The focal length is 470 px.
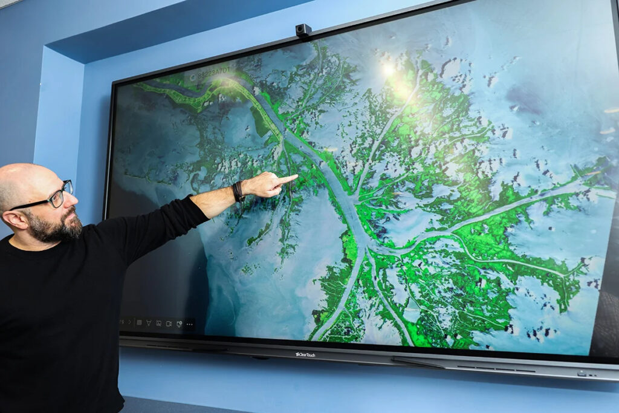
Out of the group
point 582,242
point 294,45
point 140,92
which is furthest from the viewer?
point 140,92

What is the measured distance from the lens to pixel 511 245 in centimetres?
153

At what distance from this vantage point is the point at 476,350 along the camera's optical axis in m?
1.53

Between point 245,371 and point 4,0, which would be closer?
point 245,371

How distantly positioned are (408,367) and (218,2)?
1753 mm

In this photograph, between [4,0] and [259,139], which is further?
[4,0]

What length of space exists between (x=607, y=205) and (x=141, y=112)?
2014 mm

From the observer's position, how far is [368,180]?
177 cm

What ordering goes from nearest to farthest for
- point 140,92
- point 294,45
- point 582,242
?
point 582,242
point 294,45
point 140,92

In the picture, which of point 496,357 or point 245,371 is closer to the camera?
point 496,357

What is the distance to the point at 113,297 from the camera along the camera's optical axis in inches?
64.7

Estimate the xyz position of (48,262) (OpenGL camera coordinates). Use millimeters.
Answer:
(-866, -185, -1574)

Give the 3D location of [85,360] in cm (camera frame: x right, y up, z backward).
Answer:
(-72, -49, -152)

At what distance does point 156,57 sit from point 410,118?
1.54m

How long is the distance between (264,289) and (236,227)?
0.98 ft

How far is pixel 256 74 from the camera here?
81.9 inches

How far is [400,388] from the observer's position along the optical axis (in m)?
1.73

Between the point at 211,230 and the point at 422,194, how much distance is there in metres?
0.94

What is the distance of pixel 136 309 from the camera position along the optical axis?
87.0 inches

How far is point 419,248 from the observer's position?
1.66m

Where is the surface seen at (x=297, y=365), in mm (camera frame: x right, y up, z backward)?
(-51, -650, -1938)

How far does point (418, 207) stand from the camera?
1.68 meters

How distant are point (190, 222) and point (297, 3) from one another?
3.70 ft
